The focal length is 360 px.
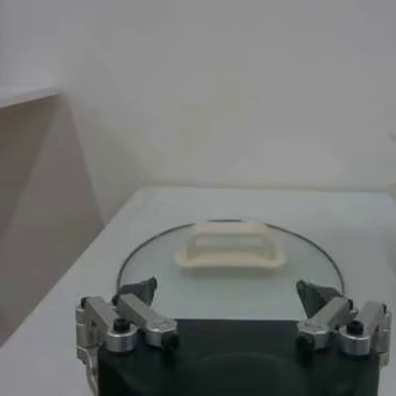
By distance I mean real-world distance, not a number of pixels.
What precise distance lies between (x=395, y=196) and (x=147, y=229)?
0.367m

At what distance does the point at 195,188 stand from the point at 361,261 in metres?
0.360

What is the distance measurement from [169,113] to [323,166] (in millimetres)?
322

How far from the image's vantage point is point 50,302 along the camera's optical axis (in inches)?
16.88

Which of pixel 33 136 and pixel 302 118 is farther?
pixel 33 136

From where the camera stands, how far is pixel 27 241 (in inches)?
35.02

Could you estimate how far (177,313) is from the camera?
0.399 meters

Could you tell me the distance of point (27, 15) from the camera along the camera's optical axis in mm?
686

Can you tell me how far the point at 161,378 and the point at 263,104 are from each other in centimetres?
60.9

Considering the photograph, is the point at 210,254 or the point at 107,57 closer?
the point at 210,254

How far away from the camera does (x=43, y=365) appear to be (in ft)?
1.132

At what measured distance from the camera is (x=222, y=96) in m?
0.676

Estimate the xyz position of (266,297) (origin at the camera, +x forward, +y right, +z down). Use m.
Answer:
(0.415, 0.081, 0.118)

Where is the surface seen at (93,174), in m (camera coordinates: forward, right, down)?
(0.788, -0.229, -0.051)

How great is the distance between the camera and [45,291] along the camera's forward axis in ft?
3.084

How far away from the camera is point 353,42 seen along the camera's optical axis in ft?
1.975

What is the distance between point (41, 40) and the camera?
69.9 cm

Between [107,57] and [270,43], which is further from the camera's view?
[107,57]

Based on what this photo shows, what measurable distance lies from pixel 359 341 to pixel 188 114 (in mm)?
609

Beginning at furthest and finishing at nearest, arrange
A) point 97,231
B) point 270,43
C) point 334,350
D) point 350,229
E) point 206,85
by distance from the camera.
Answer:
point 97,231 > point 206,85 > point 270,43 > point 350,229 > point 334,350

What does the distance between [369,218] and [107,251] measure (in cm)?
42.5

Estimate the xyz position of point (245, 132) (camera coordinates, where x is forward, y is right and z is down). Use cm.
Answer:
(69.2, 9.5, -12.7)

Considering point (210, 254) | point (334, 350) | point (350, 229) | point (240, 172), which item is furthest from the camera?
point (240, 172)
